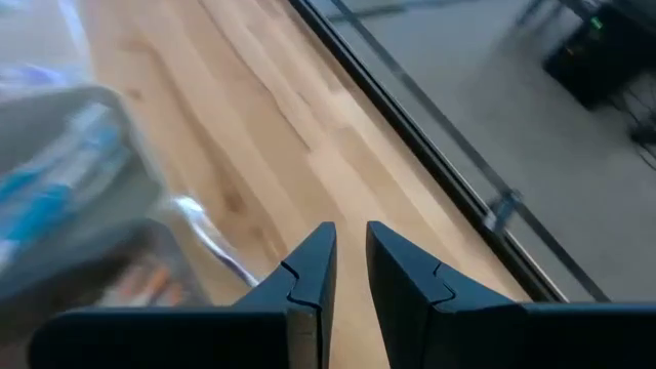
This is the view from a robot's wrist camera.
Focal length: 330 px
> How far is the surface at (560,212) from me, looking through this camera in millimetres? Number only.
1685
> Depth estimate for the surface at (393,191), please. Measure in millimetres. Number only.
405
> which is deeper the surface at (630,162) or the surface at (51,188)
surface at (630,162)
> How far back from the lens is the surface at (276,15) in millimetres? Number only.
519
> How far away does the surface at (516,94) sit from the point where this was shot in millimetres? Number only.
2099
